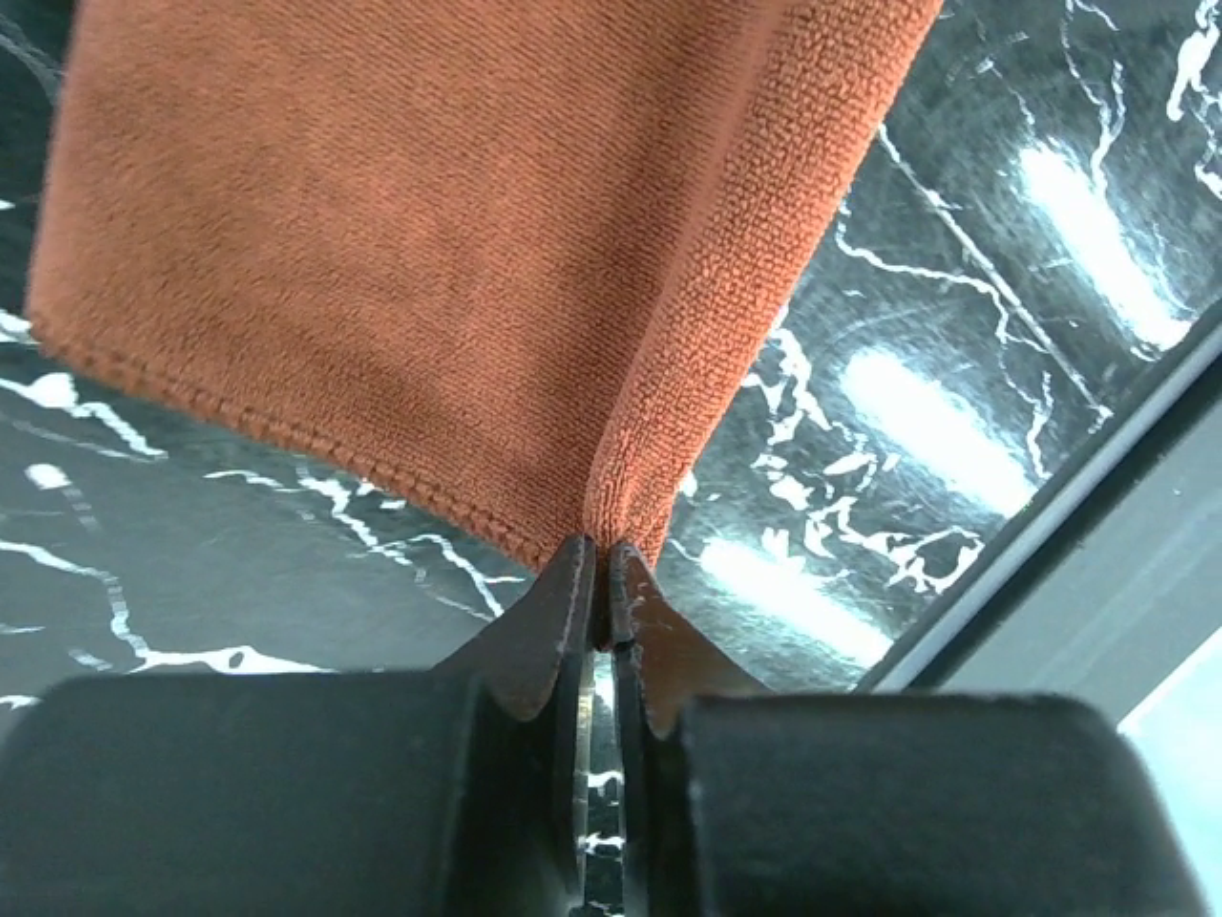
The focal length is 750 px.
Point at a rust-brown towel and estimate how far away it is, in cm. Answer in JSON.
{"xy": [472, 253], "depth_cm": 15.2}
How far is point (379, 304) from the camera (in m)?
0.150
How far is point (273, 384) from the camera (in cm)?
14.8
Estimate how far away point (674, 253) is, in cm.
15.9
